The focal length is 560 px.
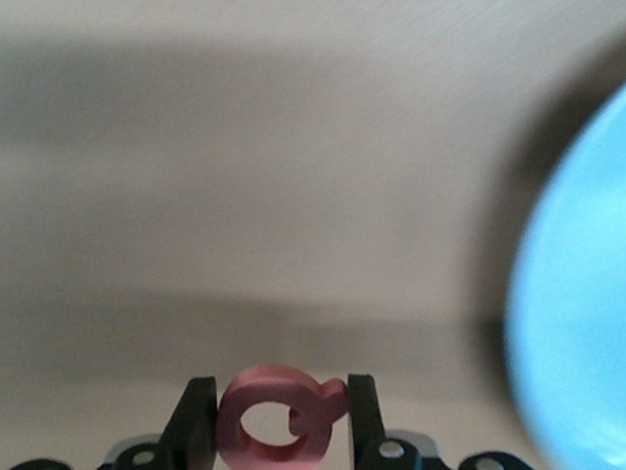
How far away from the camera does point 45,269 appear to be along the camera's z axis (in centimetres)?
19.0

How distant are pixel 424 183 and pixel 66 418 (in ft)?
0.512

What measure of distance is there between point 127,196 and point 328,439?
9.8 centimetres

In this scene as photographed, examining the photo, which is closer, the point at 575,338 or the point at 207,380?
the point at 207,380

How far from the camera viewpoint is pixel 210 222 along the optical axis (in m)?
0.186

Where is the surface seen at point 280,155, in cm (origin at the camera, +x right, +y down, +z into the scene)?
(-1.0, -2.6, 17.9)

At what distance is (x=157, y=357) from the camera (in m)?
0.202

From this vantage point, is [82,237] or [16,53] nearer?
[16,53]

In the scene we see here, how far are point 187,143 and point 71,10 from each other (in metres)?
0.052

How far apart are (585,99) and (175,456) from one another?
0.515ft

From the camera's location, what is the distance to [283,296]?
0.195 meters

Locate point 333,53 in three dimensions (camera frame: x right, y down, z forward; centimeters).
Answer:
(0.6, -5.6, 16.9)

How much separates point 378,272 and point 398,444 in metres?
0.080

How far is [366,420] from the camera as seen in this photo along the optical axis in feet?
0.436

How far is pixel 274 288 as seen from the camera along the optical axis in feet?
0.637

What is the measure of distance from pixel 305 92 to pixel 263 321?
81 millimetres

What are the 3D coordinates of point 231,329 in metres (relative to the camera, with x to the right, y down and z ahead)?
(-0.029, 0.033, 0.199)

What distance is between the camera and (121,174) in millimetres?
180

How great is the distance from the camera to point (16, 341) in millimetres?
199

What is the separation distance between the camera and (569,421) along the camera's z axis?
0.203 m
